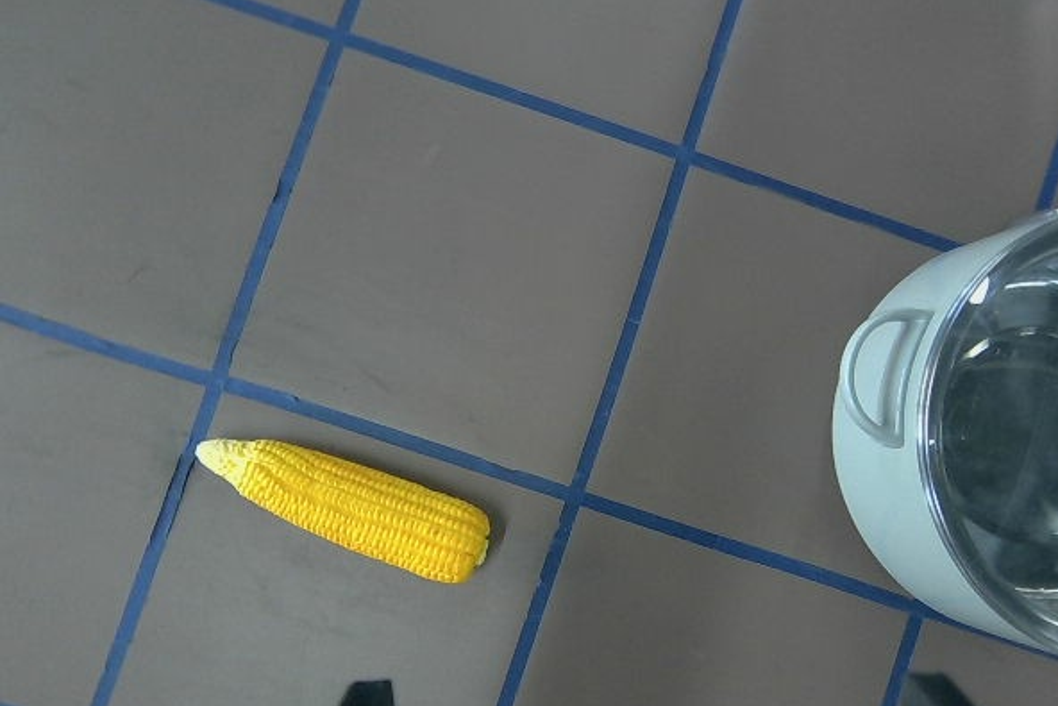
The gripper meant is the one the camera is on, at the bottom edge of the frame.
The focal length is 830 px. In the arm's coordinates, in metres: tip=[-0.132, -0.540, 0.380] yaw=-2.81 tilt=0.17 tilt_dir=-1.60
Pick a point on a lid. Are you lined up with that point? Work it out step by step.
Lid: at (1033, 369)
Going straight down, the gripper lands at: (561, 520)
Error right in the picture ≈ 0.291 m
Error up in the picture ≈ 0.093 m
Picture right, in the arm's axes = (cos(yaw), sin(yaw)) = (cos(-2.81), sin(-2.81)) = (-0.946, -0.326)
Picture up, in the arm's axes = (-sin(yaw), cos(yaw)) = (0.326, -0.946)
Move = error right × picture right + error up × picture up = 0.291 × (-0.946, -0.326) + 0.093 × (0.326, -0.946) = (-0.245, -0.183) m
Target = tip + move = (-0.132, -0.540) + (-0.245, -0.183) = (-0.377, -0.723) m
Distance to move = √((-0.245)² + (-0.183)²) = 0.306 m
Lined up (within 0.02 m)? 0.306 ≥ 0.02, so no
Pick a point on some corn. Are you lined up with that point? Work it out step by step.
Corn: at (426, 531)
Going straight down, the gripper lands at: (561, 520)
Error right in the picture ≈ -0.082 m
Error up in the picture ≈ -0.001 m
Picture right, in the arm's axes = (cos(yaw), sin(yaw)) = (cos(-2.81), sin(-2.81)) = (-0.946, -0.326)
Picture up, in the arm's axes = (-sin(yaw), cos(yaw)) = (0.326, -0.946)
Move = error right × picture right + error up × picture up = -0.082 × (-0.946, -0.326) + (-0.001) × (0.326, -0.946) = (0.077, 0.028) m
Target = tip + move = (-0.132, -0.540) + (0.077, 0.028) = (-0.055, -0.512) m
Distance to move = √(0.077² + 0.028²) = 0.082 m
Lined up (within 0.02 m)? 0.082 ≥ 0.02, so no
